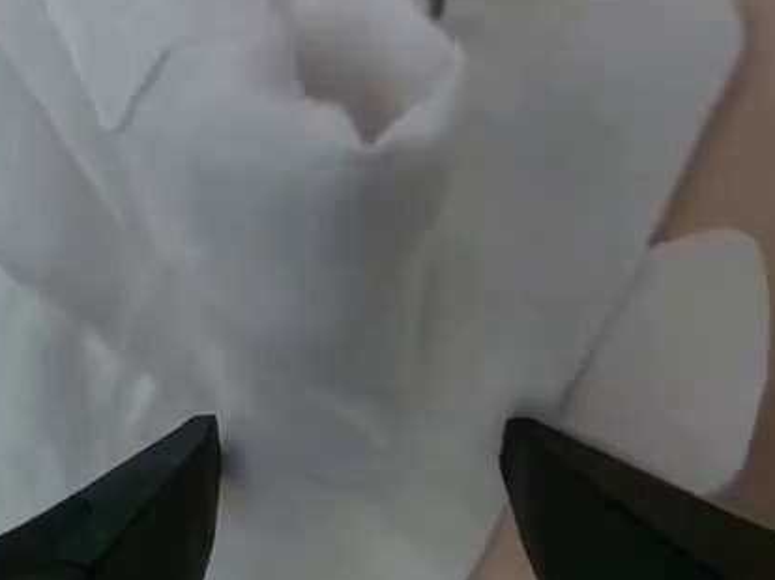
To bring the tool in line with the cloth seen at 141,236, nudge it left.
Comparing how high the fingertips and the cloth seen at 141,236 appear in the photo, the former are lower.
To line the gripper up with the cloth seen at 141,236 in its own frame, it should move 0.047 metres left and 0.029 metres up.
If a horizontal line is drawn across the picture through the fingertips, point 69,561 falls below it.
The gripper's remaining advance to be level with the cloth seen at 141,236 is 0.034 metres.
